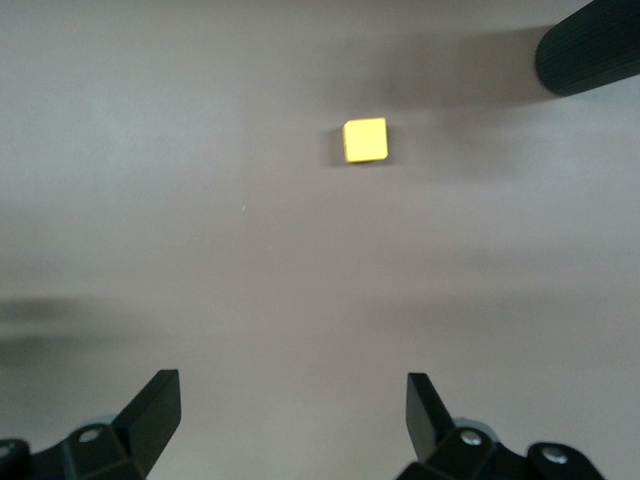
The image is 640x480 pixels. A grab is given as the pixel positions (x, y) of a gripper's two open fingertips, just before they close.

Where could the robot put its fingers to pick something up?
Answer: [[336, 143], [390, 140]]

